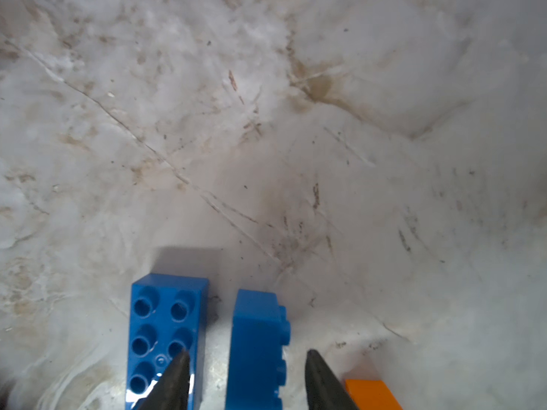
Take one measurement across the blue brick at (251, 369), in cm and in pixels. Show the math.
Physical size ≈ 2.3 cm
Edge pixels: (228, 368), (286, 373)
Size in the image = √((286 - 228)² + (373 - 368)²) = 58 px
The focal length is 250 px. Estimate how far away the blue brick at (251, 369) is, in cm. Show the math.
Depth = focal length × physical size / size in the image = 250 × 2.3 / 58 = 9.9 cm
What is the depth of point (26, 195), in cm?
13.1
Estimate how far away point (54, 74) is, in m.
0.128
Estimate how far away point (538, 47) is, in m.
0.117
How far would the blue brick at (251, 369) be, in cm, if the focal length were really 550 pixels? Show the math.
Depth = focal length × physical size / size in the image = 550 × 2.3 / 58 = 21.8 cm
